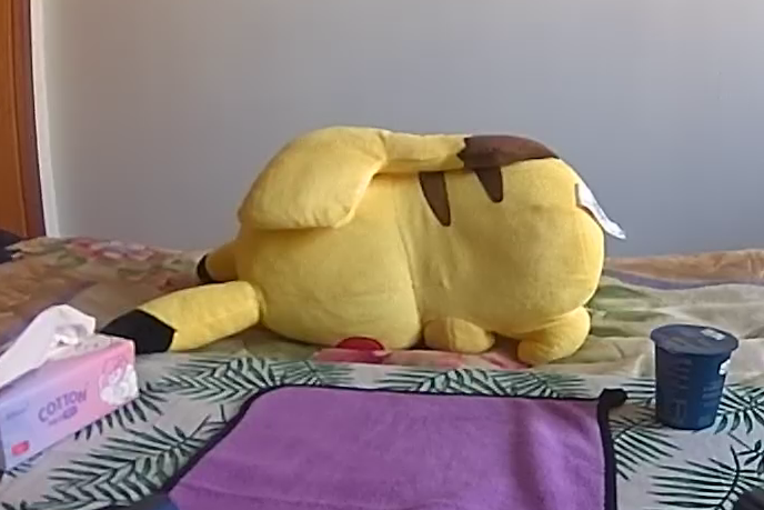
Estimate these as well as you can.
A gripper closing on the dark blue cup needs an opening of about 5.2 centimetres.
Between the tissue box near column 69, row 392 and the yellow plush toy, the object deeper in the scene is the yellow plush toy.
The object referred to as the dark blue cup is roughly 7.9 centimetres long.
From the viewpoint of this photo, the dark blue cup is 58.3 centimetres away.
